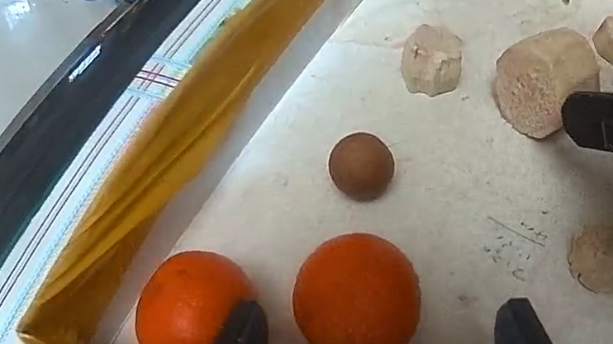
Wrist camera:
Query: Determine the bigger item in real life: the orange near (356, 289) or the brown fruit near (361, 166).
Result: The orange
Query: How should the brown fruit near (361, 166) be displaced, using the camera's left/right, up/down and forward/back directions, so that it sits where the orange near (356, 289) is?
Result: Left 0.0 cm, down 3.1 cm, back 3.4 cm
